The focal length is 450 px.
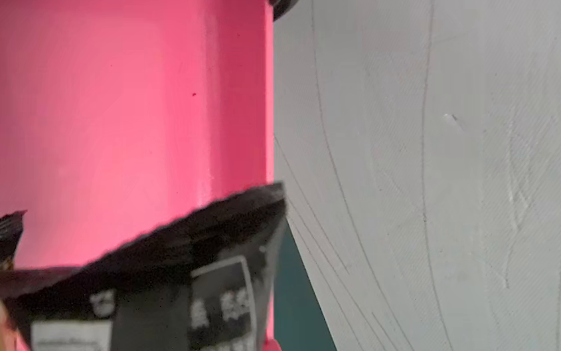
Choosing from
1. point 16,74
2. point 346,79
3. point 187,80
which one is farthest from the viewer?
point 346,79

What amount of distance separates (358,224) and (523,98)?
6.63 inches

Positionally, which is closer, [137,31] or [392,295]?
[137,31]

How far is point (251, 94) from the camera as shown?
0.185 meters

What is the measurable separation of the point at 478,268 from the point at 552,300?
0.050 metres

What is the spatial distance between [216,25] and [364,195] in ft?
1.035

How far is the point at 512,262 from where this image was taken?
436mm

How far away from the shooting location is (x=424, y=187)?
444 millimetres

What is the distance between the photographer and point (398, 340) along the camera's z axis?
1.662 feet

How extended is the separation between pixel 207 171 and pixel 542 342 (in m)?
0.367

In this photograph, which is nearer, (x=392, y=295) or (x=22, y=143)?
(x=22, y=143)

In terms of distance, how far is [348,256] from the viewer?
499 mm

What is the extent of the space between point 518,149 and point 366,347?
0.792ft

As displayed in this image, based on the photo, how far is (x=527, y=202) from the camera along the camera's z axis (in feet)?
1.364

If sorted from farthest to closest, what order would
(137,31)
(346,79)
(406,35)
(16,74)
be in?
(346,79), (406,35), (137,31), (16,74)

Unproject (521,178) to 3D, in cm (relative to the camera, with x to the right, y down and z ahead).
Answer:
(17.7, -0.1, 41.2)

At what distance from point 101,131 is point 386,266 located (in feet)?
1.262

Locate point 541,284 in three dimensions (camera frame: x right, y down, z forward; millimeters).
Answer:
(196, 78, 433)

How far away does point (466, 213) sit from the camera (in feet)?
1.434

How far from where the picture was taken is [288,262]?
449mm

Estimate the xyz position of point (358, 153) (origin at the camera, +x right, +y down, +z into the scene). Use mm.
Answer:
(66, -22, 458)

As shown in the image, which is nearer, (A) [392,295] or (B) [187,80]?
(B) [187,80]

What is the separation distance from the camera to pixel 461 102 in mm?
410
